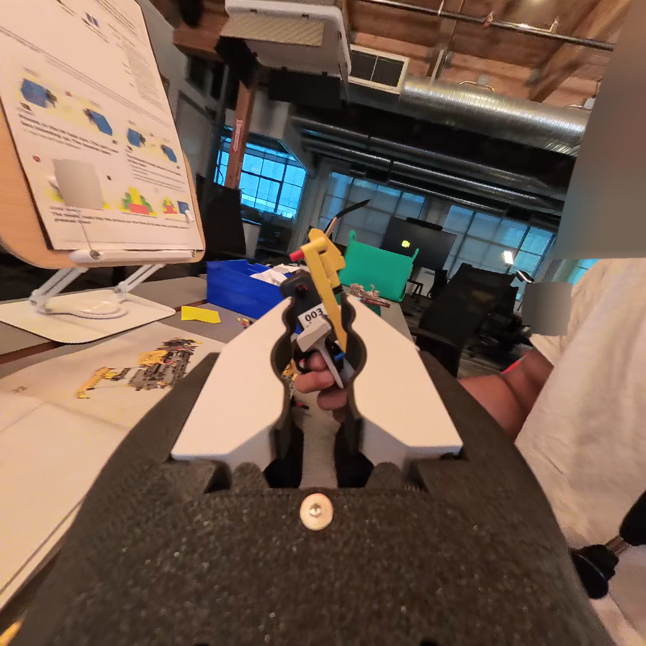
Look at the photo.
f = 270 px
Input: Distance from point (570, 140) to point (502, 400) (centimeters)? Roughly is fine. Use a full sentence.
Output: A string stretched from point (502, 400) to point (570, 140) would measure 407 cm.
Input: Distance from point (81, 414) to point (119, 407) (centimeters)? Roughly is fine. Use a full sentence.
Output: A string stretched from point (119, 407) to point (81, 414) would measure 4 cm.
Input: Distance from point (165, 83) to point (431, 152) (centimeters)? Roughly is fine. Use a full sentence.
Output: A string stretched from point (431, 152) to point (165, 83) would measure 447 cm.
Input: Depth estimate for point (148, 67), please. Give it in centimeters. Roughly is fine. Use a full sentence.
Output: Point (148, 67) appears at a camera distance of 49 cm.
